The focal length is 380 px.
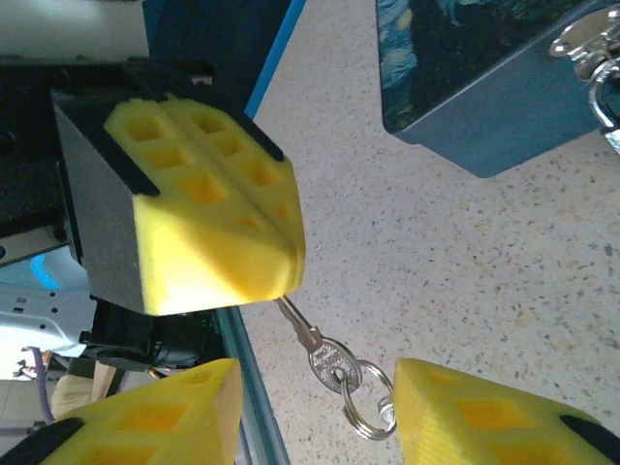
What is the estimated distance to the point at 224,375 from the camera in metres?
0.08

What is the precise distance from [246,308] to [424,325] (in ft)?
0.85

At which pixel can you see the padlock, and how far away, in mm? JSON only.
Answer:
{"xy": [583, 42], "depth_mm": 131}

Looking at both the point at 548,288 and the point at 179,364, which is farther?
the point at 179,364

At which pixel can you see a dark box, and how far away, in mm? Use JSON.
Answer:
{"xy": [465, 88], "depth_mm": 153}

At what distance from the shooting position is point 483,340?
19.6 cm

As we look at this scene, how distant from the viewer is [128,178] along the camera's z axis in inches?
3.26

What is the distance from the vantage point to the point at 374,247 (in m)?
0.29

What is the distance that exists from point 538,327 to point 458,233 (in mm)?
69

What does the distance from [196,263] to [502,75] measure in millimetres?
135

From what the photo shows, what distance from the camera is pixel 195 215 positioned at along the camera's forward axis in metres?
0.09

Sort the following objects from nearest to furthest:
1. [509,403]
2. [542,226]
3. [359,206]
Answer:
1. [509,403]
2. [542,226]
3. [359,206]

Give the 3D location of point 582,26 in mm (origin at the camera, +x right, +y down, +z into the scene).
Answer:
(91, -70, 126)

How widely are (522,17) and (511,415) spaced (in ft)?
0.46

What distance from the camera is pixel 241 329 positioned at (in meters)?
0.44

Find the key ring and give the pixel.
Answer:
(374, 415)

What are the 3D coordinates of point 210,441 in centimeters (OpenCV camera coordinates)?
(-1.8, 3.7, 6.8)

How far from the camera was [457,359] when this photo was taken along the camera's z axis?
206 mm

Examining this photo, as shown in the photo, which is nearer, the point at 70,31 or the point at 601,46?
the point at 70,31

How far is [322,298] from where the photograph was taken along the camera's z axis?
0.32 metres
